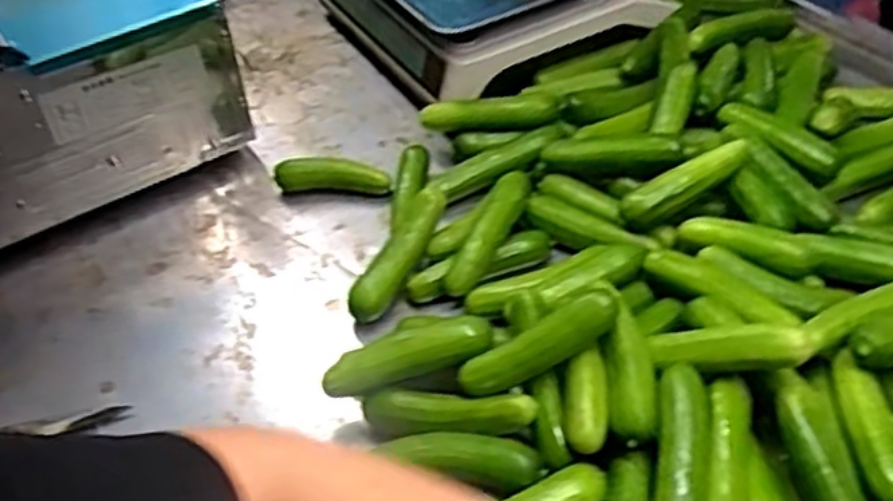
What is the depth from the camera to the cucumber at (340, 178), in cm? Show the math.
Edges: (273, 176), (391, 179)
True size across the view ≈ 11.1 cm
Apparent size = √((391 - 273)² + (179 - 176)²) = 118 px
Focal length ≈ 880 px
Distance = focal length · true size / apparent size = 880 · 11.1 / 118 = 82.8 cm
